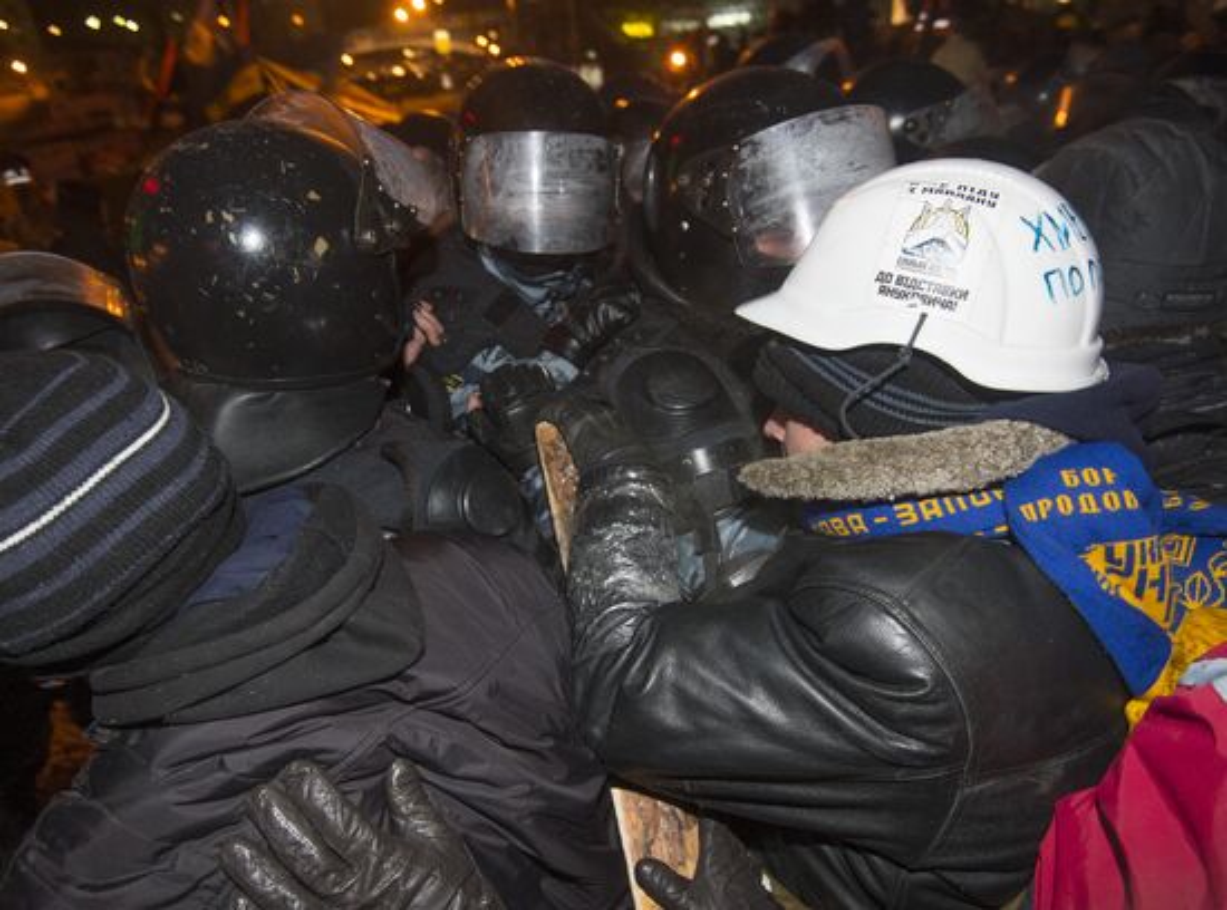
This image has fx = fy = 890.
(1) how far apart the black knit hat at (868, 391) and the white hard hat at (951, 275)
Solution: About 9.4 centimetres.
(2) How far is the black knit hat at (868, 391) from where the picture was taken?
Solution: About 62.2 centimetres.
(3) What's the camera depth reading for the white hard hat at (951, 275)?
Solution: About 60.5 centimetres.
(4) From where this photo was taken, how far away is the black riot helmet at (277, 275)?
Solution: About 71.9 centimetres.
